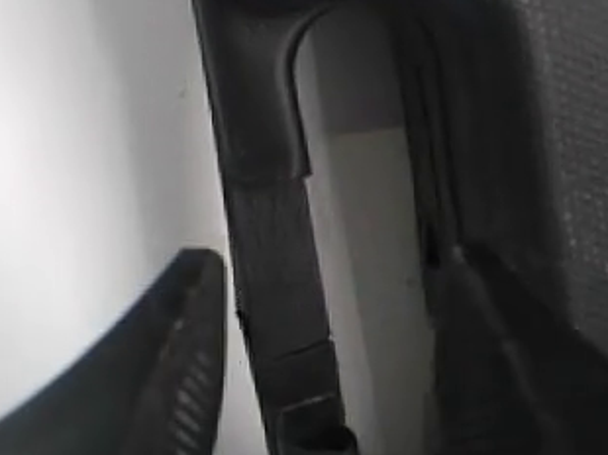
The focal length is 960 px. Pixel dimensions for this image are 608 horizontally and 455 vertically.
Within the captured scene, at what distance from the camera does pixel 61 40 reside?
186 mm

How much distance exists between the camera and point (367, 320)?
207 millimetres

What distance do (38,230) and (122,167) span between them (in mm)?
20

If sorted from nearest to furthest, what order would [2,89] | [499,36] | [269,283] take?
[499,36] → [269,283] → [2,89]

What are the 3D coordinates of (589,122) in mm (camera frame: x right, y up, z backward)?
(43, 16, -145)

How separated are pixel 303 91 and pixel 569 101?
0.064 m

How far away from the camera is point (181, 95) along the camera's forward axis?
0.629ft

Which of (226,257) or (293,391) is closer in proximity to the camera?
(293,391)

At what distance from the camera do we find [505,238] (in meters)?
0.155

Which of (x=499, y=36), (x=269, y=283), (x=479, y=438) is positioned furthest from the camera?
(x=269, y=283)

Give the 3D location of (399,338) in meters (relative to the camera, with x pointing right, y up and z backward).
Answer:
(0.020, -0.023, -0.209)

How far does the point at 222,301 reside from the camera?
0.117 m

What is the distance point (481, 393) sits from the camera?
108 millimetres

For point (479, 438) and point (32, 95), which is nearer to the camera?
point (479, 438)

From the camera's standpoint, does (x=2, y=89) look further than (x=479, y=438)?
Yes

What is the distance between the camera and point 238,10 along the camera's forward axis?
143mm

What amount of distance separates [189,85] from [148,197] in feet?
0.078

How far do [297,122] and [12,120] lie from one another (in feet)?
0.208

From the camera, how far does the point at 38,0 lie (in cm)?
18.3

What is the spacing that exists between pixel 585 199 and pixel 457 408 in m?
0.046

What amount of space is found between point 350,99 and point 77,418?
125 mm

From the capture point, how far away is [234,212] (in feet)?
0.523

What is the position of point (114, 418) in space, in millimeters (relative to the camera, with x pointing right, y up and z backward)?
(-15, -15, -80)
